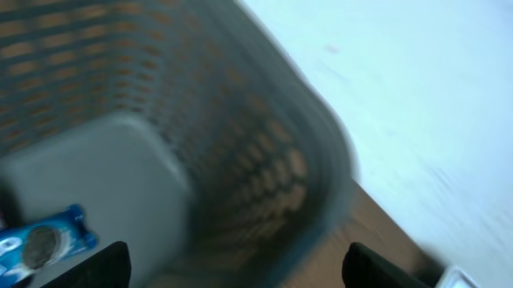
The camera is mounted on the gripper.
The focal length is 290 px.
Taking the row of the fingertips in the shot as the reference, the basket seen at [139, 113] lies above it.
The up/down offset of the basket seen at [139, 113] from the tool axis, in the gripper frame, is 6 cm down.
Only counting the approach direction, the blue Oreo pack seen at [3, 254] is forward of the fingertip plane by 13 cm.
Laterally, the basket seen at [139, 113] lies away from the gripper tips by 15 cm left.
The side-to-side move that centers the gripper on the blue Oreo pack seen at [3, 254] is 22 cm left.
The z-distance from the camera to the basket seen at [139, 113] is 43 cm.
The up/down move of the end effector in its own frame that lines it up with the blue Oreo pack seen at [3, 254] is 13 cm down.
